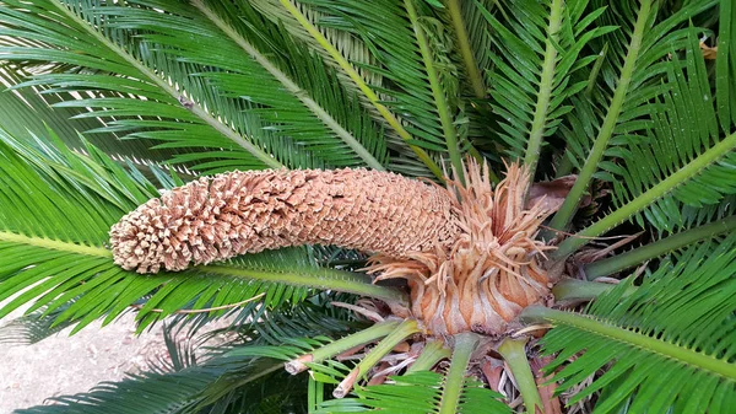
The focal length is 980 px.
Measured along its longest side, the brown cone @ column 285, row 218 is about 0.43 metres.
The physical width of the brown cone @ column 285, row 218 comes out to 0.09 metres.
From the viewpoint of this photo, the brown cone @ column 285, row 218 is 1.24 metres away.
